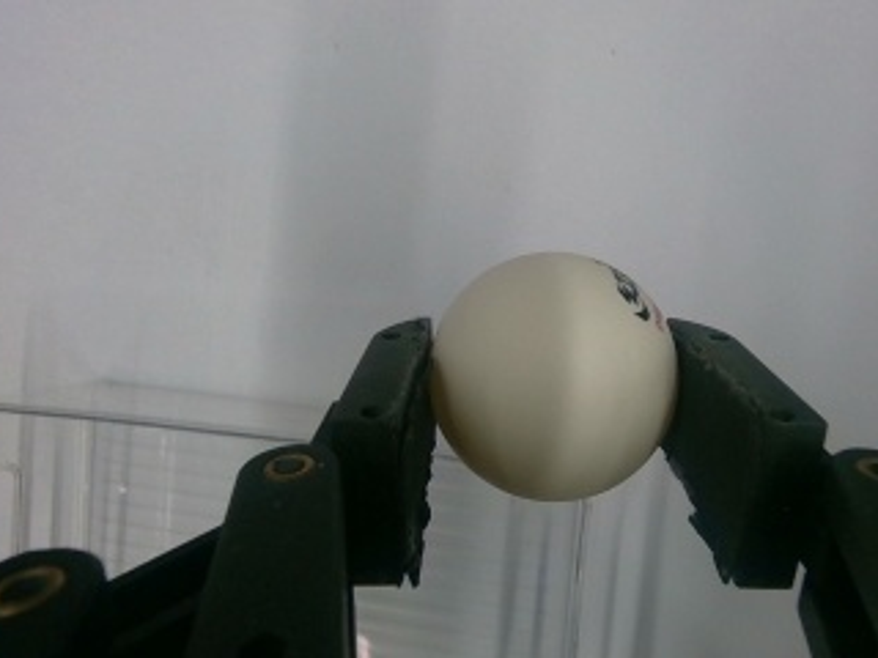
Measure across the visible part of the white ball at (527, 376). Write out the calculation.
True size: about 3.3 cm
Edges: (432, 376), (676, 376)
Apparent size = 676 - 432 = 244 px
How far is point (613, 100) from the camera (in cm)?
25.8
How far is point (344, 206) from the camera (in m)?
0.279
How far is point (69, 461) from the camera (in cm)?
30.9
